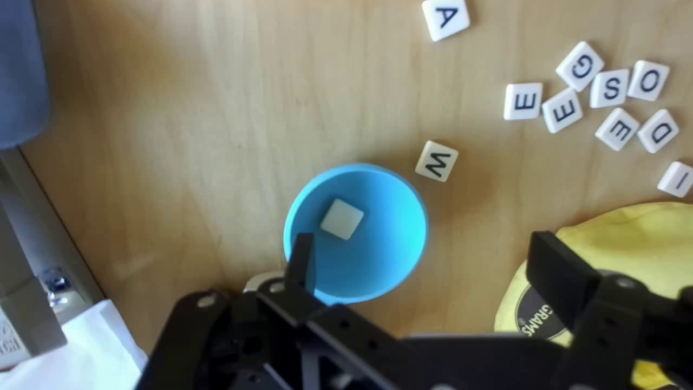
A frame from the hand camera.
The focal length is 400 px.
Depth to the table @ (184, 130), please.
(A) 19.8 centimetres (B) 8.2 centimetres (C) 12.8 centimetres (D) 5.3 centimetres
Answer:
(A)
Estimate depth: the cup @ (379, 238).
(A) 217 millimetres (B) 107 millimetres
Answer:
(A)
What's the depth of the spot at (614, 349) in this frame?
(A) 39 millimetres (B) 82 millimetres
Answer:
(B)
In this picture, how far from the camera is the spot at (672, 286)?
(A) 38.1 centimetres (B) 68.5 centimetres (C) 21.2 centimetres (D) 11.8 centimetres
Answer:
(C)
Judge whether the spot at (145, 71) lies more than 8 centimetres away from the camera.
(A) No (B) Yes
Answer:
(B)
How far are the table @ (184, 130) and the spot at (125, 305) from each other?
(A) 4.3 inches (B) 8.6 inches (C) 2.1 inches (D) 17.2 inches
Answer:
(A)
